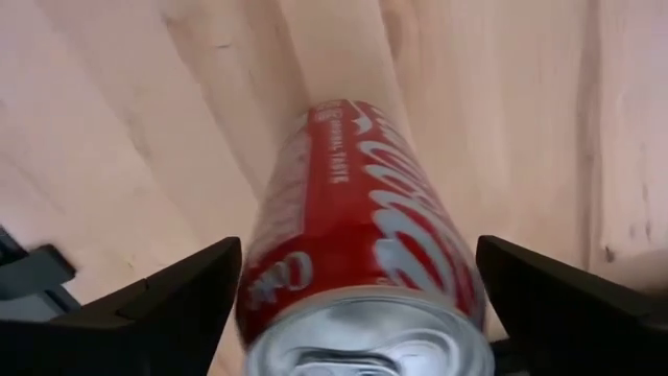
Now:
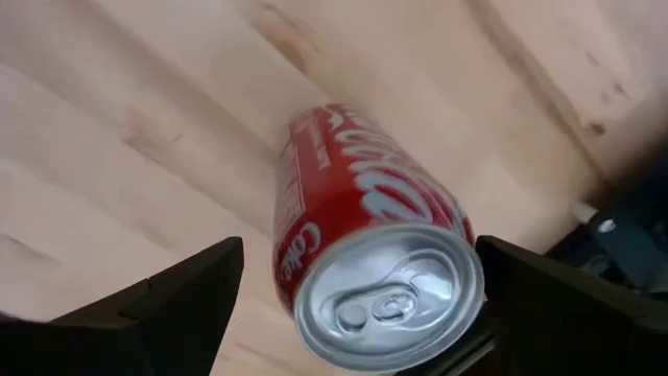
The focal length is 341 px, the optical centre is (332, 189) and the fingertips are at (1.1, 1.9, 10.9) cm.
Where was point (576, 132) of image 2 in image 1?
[591, 249]
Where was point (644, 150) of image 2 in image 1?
[645, 290]
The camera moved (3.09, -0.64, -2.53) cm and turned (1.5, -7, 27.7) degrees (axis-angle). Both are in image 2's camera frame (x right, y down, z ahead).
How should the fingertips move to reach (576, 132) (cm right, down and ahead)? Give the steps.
Same point in image 1: (591, 249)
Lens distortion: small
Corrected for the turn = (591, 249) rotated by (-1.5, 7, -27.7) degrees = (663, 113)
Parallax in x = 663 − 576 = 87 px
Pixels from centre = 663 − 332 = 331 px
Depth = (focal length × move right − pixels from centre × move ahead) ÷ parallax = (341 × 3.09 − 331 × (-2.53)) ÷ 87 = (1053.69 − (-837.43)) ÷ 87 = 1891.12 ÷ 87 = 21.7 cm
Right of the camera ≈ 15.7 cm
Down from the camera ≈ -3.7 cm
From the fingertips = (right, down, depth) − fingertips = (15.7, -3.7, 21.7) − (1.1, 1.9, 10.9) = (14.6, -5.6, 10.8) cm
Would the fingertips close on that exact spot? no
